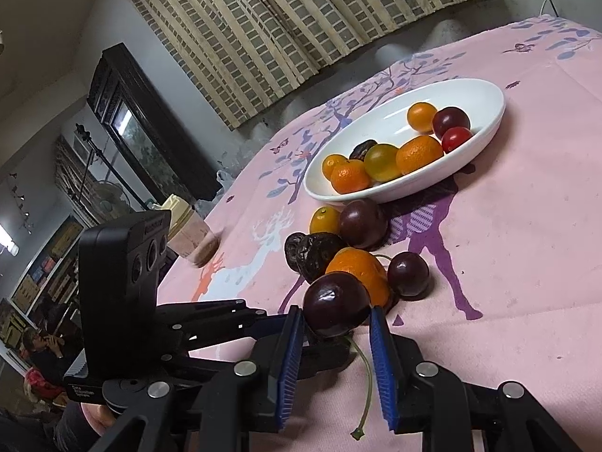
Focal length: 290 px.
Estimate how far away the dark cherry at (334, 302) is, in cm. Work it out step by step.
Physical span ≈ 2.6 cm
Edge pixels: (320, 277), (350, 330)
Span in pixels = √((350 - 320)² + (330 - 277)²) = 61 px
Distance = focal length × physical span / span in pixels = 290 × 2.6 / 61 = 12.4 cm
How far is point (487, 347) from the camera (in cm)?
12.7
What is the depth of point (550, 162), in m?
0.178
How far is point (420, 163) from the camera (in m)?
0.232
